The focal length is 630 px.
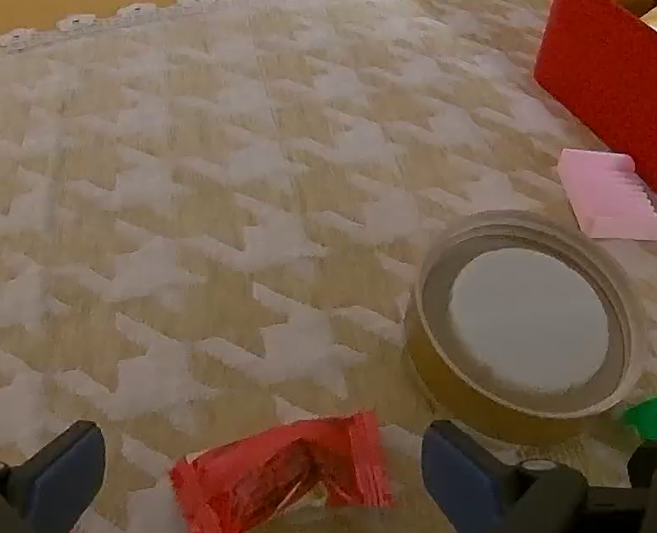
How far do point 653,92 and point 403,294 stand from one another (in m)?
0.15

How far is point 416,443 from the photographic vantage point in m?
0.18

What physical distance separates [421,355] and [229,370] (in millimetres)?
58

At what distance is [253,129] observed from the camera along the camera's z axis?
26.3 cm

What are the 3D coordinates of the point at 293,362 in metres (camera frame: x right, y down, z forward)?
(-0.010, 0.029, 0.193)

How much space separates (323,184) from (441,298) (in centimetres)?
7.9

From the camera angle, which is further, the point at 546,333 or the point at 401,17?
the point at 401,17

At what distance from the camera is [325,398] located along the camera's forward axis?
18.6cm

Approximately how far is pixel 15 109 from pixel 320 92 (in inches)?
5.63

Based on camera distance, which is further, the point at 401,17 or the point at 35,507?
the point at 401,17

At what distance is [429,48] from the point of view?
317 mm

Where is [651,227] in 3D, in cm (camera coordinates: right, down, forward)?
(13.4, -1.7, 23.9)

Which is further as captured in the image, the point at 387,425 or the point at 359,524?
the point at 387,425

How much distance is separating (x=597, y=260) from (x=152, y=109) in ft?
0.63

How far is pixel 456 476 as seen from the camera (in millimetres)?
116

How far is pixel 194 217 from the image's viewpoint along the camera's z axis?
0.750ft

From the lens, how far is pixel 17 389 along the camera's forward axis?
0.18 meters

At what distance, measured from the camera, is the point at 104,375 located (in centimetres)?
18.4

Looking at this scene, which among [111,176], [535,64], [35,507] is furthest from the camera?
[535,64]

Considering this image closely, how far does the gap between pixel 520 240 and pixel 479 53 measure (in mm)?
157

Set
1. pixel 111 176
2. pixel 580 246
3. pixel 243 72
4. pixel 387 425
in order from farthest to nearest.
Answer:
pixel 243 72 > pixel 111 176 > pixel 580 246 > pixel 387 425

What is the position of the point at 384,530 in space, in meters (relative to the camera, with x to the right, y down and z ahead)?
(0.016, 0.071, 0.161)

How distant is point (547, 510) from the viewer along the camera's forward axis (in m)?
0.08
